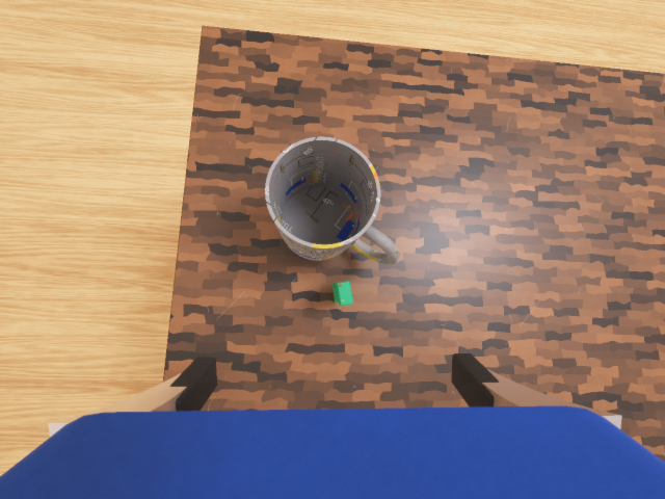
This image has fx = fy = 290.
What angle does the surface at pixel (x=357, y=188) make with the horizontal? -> 90 degrees
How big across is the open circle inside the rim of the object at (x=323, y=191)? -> 7.6cm
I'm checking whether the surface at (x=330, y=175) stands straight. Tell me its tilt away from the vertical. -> 1 degree
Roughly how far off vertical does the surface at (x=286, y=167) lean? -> 0 degrees
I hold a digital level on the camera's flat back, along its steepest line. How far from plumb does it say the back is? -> 81 degrees
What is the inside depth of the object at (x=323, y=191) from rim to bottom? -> 9.4cm
